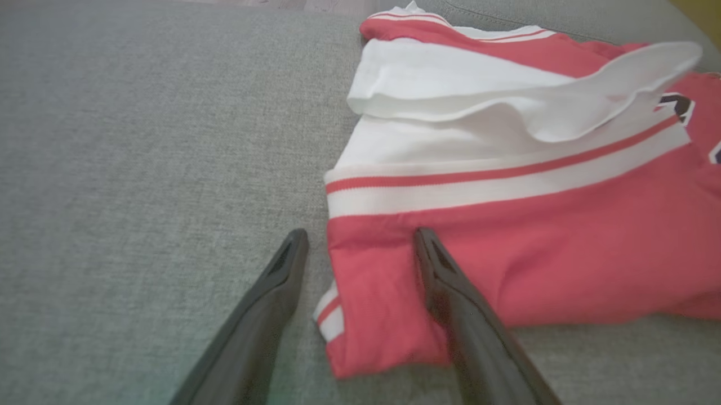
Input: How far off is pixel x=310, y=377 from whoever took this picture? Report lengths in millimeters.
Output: About 78 mm from the camera.
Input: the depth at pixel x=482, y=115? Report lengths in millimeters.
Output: Estimated at 120 mm.
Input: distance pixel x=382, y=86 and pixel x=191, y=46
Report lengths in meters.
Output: I'd say 0.122 m.
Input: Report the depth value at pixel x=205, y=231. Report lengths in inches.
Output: That's 3.8 in.
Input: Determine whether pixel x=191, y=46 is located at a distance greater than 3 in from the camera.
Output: Yep
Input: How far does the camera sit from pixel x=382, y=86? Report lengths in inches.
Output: It's about 5.2 in away.
